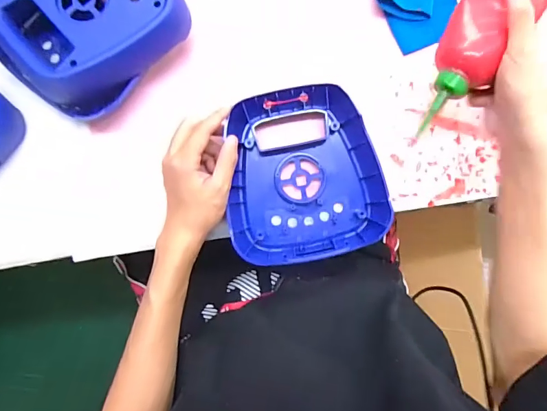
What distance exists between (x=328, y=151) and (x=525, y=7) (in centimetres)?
21.8

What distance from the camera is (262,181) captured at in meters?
0.437

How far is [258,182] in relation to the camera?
43.7cm

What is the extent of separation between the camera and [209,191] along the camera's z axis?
14.93 inches

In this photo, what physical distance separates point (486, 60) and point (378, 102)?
0.421 feet

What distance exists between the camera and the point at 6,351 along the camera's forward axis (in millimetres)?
1321

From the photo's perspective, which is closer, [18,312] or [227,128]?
[227,128]

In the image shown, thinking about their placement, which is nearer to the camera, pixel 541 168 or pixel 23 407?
pixel 541 168

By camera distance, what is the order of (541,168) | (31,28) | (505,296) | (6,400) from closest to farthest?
(541,168), (505,296), (31,28), (6,400)

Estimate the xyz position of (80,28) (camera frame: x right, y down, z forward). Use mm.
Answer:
(-193, -178, 377)

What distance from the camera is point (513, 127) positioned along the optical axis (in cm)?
33.6

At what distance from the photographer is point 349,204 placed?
1.441 feet

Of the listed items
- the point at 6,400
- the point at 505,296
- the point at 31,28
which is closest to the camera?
the point at 505,296

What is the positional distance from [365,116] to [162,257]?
278mm

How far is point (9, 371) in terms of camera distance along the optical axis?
1.329 meters

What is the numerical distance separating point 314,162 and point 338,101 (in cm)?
7.1

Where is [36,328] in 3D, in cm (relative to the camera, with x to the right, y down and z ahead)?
(-83.8, 42.6, 140.5)

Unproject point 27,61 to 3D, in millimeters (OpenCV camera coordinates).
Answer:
(-247, -145, 380)

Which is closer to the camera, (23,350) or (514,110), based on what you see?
(514,110)

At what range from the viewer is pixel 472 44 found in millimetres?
344

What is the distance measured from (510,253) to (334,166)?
0.616 feet

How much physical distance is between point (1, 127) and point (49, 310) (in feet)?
4.090

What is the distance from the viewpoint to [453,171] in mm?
448
